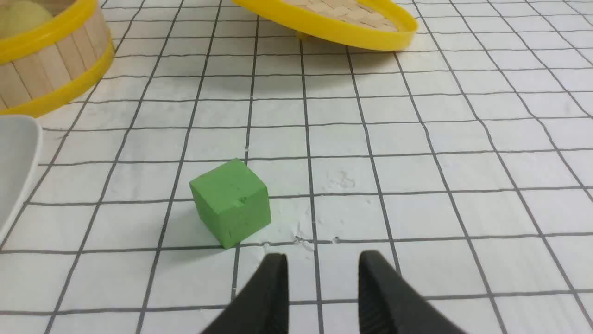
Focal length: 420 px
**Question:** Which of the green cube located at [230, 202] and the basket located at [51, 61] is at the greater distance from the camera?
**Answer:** The basket

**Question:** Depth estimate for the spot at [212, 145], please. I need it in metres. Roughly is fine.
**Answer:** 0.33 m

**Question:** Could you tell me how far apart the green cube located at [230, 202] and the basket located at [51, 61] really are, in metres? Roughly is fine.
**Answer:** 0.23 m

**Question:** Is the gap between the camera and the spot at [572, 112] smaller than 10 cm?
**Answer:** No

